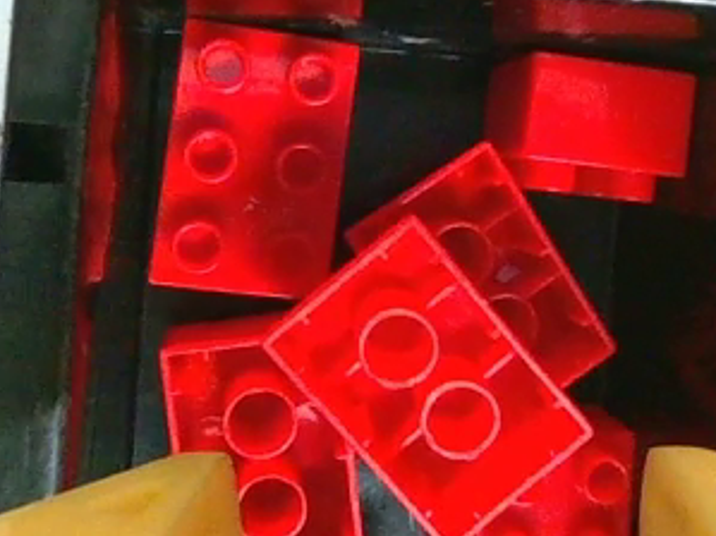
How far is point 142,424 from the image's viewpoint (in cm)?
18.8

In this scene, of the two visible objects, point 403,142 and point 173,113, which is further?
point 403,142

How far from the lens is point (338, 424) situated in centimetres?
15.0

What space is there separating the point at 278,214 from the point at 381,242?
30mm

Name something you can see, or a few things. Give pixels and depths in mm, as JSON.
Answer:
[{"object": "black bin", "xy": [46, 173], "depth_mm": 110}]

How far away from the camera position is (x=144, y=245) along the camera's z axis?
18.0cm

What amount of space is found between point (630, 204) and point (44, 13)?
0.409 ft

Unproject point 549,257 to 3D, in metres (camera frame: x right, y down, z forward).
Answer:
(0.035, -0.002, 0.170)

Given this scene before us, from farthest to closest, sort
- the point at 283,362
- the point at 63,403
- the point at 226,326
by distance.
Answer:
the point at 226,326
the point at 283,362
the point at 63,403

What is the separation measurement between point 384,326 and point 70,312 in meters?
0.053

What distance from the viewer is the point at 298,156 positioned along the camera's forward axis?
0.555ft

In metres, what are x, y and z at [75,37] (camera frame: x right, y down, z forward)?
(-0.033, -0.027, 0.109)

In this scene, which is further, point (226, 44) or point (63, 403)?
point (226, 44)

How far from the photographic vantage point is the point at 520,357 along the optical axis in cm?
15.0

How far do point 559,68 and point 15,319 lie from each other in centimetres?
9.9

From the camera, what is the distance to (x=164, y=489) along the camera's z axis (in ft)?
0.280

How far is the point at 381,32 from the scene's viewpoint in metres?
0.165

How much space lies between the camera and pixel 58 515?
3.21 inches
